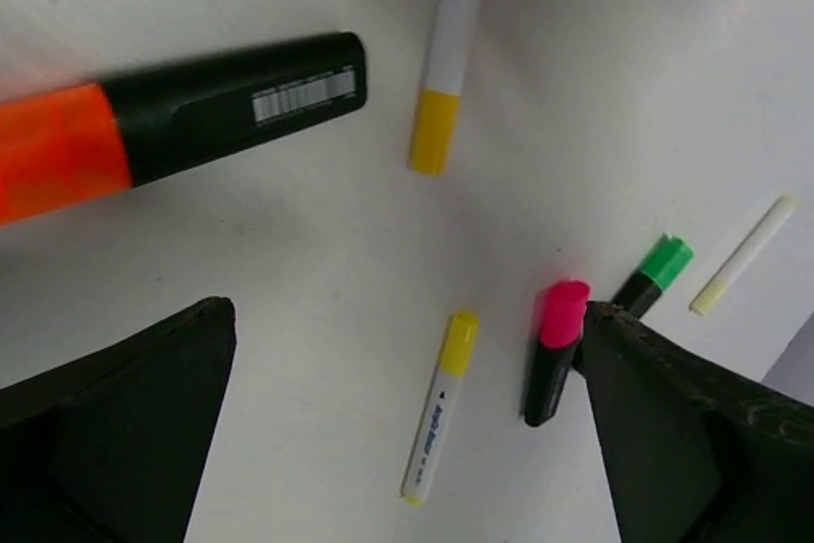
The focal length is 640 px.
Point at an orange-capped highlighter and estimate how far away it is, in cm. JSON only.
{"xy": [56, 150], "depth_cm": 14.1}
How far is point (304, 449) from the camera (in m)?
0.275
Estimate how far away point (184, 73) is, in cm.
15.7
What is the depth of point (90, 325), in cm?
18.3
